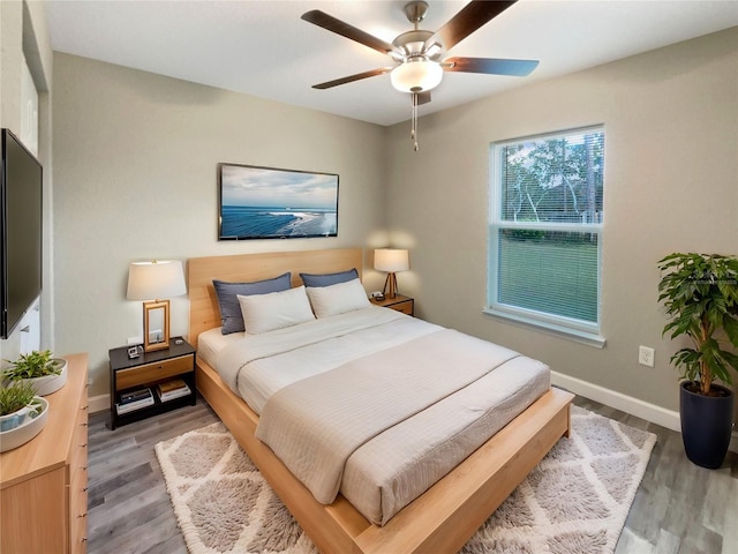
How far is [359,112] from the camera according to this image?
3.92 m

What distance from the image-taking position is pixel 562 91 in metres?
2.95

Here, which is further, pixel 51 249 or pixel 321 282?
pixel 321 282

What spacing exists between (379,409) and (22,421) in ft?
4.51

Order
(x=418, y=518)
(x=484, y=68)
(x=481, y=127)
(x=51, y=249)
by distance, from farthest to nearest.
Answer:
(x=481, y=127), (x=51, y=249), (x=484, y=68), (x=418, y=518)

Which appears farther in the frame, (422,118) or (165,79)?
(422,118)

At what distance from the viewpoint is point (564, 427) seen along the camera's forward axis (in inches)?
93.1

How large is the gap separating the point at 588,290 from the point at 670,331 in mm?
619

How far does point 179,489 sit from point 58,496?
3.16 ft

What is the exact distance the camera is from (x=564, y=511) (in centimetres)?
183

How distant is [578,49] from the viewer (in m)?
2.46

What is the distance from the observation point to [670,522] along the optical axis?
1.78 meters

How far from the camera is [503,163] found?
3.51 meters

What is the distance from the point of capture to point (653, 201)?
8.38ft

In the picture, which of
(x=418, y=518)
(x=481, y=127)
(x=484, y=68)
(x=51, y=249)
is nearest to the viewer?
(x=418, y=518)

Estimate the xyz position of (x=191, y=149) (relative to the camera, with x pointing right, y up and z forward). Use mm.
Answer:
(-1504, 1082, 3062)

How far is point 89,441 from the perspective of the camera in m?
2.39

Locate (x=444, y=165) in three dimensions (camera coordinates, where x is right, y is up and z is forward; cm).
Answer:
(81, 120, 387)

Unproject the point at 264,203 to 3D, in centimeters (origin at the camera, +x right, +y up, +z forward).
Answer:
(-102, 71, 352)

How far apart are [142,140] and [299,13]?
1641mm

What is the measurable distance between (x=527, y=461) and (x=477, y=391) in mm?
443

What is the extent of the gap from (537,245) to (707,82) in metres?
1.53

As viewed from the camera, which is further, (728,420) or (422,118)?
(422,118)
